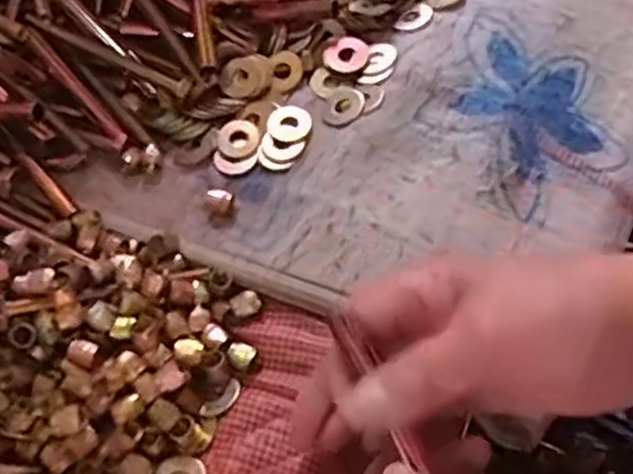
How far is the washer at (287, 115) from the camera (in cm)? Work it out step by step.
Endpoints: (266, 124), (312, 124)
Actual span ≈ 2.6 cm
Apparent span = 312 - 266 = 46 px
Focal length ≈ 710 px
Depth = focal length · actual span / apparent span = 710 · 2.6 / 46 = 40.1 cm
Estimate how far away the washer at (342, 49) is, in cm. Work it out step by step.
Endpoints: (322, 55), (369, 55)
Actual span ≈ 2.8 cm
Apparent span = 369 - 322 = 47 px
Depth = focal length · actual span / apparent span = 710 · 2.8 / 47 = 42.3 cm
